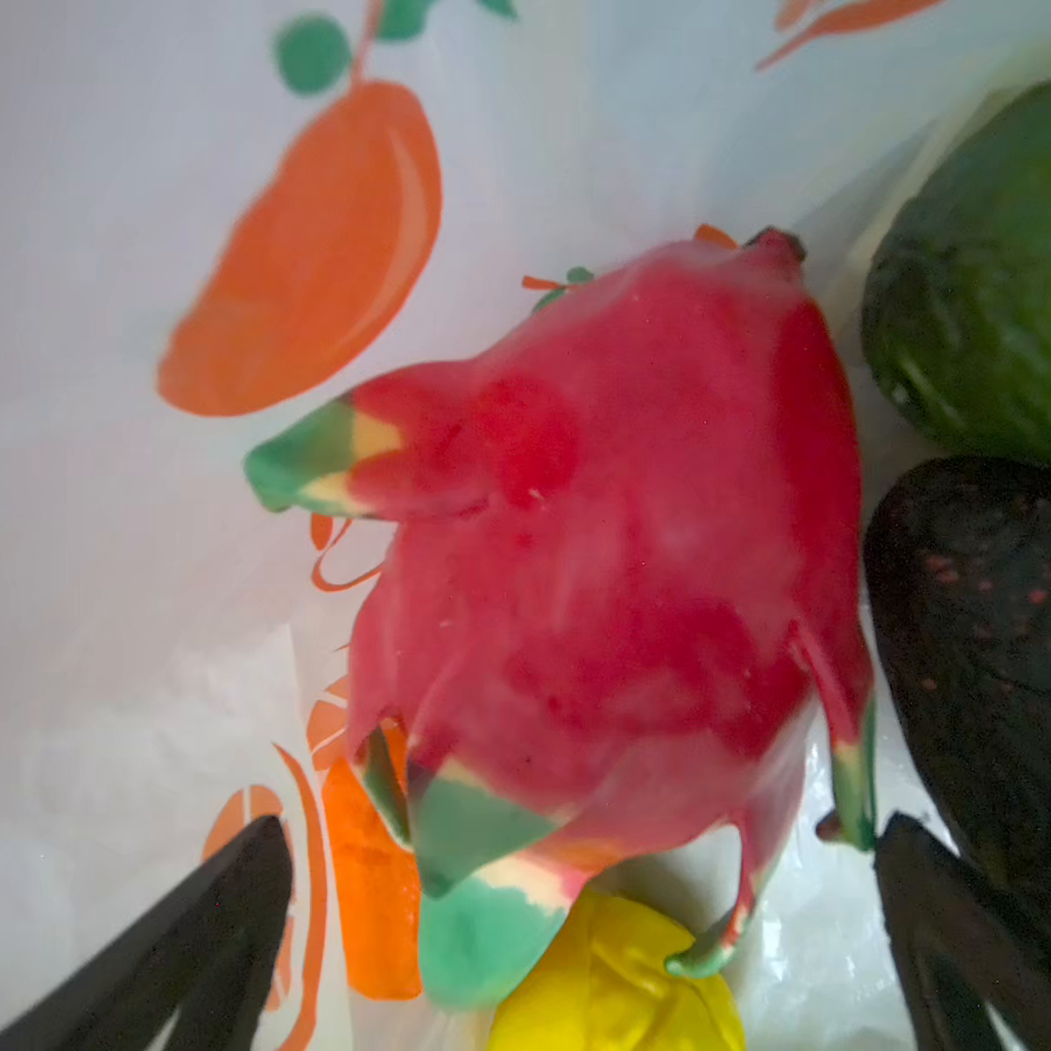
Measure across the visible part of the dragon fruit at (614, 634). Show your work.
Real size ~ 9.4 cm
Edges: (347, 726), (858, 551)
Size in pixels = sqrt((858 - 347)**2 + (726 - 551)**2) = 540 px
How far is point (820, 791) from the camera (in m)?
0.158
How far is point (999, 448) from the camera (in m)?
0.103
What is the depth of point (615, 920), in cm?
16.8
